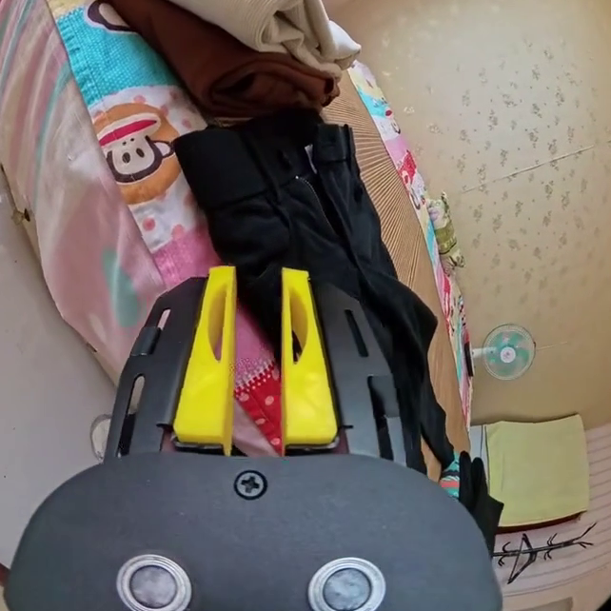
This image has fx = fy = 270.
Q: distance between point [459, 274] and point [72, 172] in centimetres?
179.8 cm
i need the depth for point [147, 203]
(in centimetres)
12.9 cm
Looking at this photo, is point [459, 274] or point [85, 278] farther from where the picture was taken?
point [459, 274]
